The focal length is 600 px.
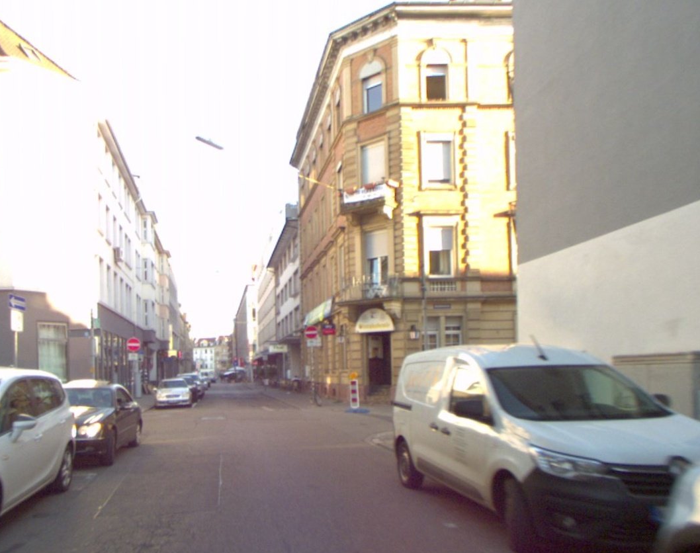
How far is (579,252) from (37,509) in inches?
358

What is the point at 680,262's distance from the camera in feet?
28.6

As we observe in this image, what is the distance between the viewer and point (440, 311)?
2669cm

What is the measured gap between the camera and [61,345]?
24823mm

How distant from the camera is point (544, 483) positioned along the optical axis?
4658 millimetres

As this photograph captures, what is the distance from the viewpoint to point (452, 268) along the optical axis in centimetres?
2716

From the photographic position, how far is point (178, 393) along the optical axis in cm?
2623

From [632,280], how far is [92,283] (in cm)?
2356

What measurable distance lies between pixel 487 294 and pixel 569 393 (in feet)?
67.8

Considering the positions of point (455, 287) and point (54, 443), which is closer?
point (54, 443)

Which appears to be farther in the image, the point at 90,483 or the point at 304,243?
the point at 304,243

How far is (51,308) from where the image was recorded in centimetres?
2423

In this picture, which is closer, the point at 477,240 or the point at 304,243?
the point at 477,240

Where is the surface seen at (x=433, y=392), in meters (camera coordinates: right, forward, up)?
(0.86, 6.97, -1.32)

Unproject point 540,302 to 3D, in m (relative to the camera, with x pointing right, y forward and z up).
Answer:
(3.26, 11.88, -0.56)

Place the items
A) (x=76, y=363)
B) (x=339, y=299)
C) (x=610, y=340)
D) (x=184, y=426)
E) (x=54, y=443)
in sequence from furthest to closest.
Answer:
(x=339, y=299)
(x=76, y=363)
(x=184, y=426)
(x=610, y=340)
(x=54, y=443)

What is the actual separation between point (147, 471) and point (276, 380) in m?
52.3

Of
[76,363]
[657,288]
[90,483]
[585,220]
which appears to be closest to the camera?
[90,483]

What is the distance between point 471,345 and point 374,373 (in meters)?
4.25

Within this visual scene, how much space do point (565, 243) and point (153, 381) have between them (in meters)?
50.1

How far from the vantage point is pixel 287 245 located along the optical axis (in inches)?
2084

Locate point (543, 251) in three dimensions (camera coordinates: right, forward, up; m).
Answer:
(3.27, 11.91, 0.35)

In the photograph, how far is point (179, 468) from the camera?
9507mm
